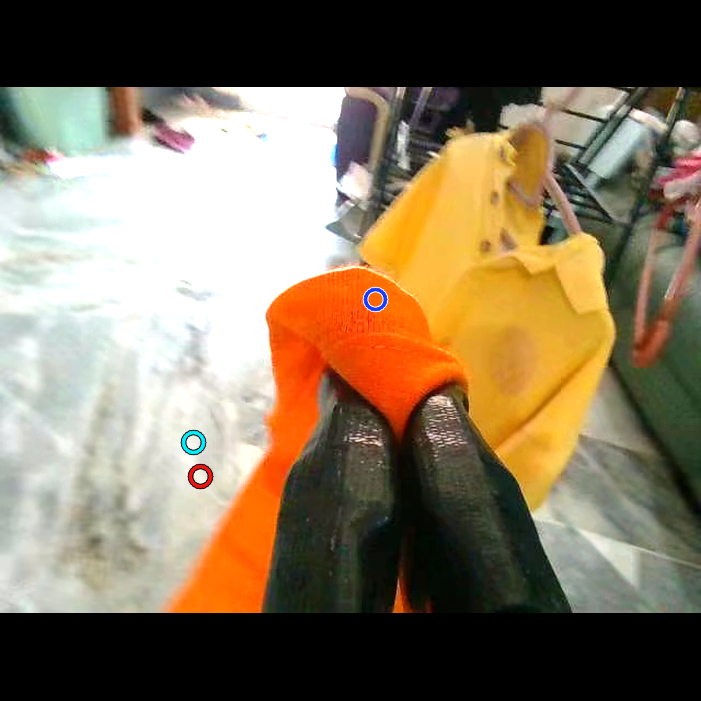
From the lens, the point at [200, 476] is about 0.91 meters away.
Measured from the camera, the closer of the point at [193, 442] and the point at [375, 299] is the point at [375, 299].
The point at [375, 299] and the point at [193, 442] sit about 0.97 meters from each other.
